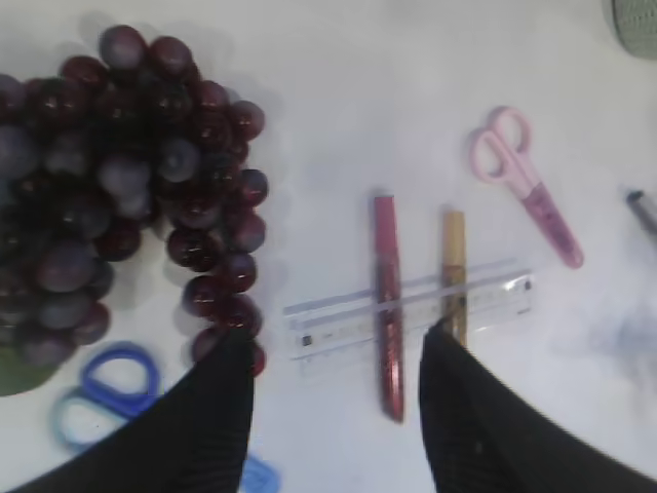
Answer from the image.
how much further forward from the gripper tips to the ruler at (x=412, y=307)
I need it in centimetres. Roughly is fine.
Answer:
16
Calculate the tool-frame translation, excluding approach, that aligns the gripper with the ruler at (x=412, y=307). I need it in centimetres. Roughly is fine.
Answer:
right: 5, down: 8
